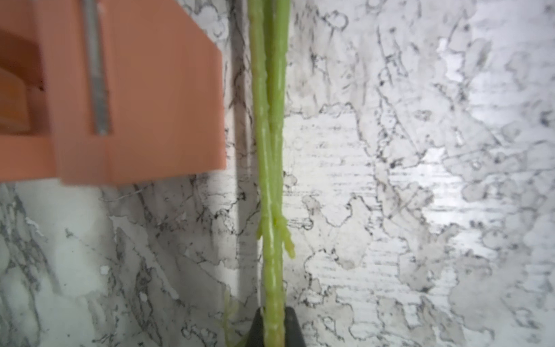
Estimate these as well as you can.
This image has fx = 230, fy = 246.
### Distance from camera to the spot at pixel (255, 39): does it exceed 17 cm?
No

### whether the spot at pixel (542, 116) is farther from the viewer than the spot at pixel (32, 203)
No

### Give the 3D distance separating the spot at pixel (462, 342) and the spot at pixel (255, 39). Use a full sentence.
The spot at pixel (462, 342) and the spot at pixel (255, 39) sit about 13.0 cm from each other.

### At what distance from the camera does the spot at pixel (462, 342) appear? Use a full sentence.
From the viewpoint of this photo, the spot at pixel (462, 342) is 8.6 cm away.

